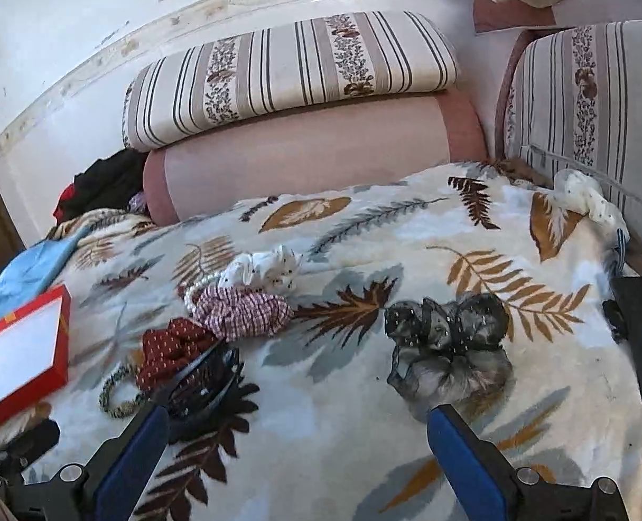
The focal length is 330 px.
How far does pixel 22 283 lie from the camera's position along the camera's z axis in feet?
1.829

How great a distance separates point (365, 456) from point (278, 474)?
0.056 metres

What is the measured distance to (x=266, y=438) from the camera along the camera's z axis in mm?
195

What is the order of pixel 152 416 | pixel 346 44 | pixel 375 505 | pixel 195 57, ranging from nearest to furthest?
pixel 152 416, pixel 375 505, pixel 346 44, pixel 195 57

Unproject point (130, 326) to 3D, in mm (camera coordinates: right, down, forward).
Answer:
(-235, 74, 345)

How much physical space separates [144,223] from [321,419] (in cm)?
70.6

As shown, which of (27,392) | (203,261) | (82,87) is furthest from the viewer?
(82,87)

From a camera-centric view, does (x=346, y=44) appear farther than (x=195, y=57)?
No

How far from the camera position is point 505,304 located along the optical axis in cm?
27.0

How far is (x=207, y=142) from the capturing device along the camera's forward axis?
661mm

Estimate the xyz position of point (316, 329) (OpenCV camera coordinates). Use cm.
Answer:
(-0.4, 6.3, 29.2)

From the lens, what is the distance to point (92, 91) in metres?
0.798

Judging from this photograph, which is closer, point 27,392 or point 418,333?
point 418,333

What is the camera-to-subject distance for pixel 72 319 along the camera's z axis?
0.389 m

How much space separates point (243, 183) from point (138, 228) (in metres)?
0.281

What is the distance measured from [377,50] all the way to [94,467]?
0.733m

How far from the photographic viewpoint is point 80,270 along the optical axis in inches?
21.90

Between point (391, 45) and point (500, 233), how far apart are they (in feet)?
1.543

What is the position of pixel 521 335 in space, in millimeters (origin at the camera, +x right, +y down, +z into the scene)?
(170, 55, 230)

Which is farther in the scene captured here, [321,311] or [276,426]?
[321,311]

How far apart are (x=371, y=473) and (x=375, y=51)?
2.296 ft

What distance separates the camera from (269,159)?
26.00 inches

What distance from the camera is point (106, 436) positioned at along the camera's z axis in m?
0.202
